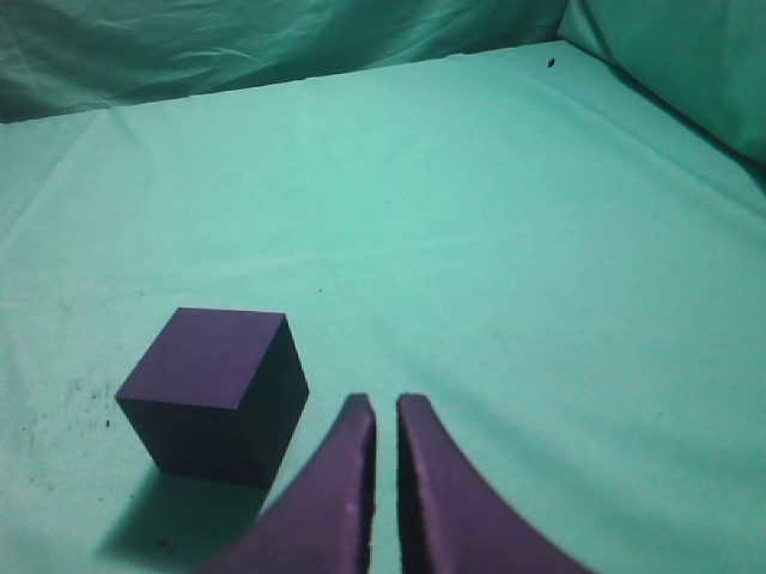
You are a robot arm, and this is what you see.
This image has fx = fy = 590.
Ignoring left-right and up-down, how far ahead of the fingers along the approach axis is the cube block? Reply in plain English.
To be level with the cube block, the gripper must still advance 8.8 cm.

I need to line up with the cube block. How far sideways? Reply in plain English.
Seen from the wrist camera, the cube block is offset from the fingertips by 6.2 cm to the left.

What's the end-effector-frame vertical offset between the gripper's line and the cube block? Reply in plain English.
Seen from the wrist camera, the cube block sits off the gripper axis vertically, at 6.7 cm down.

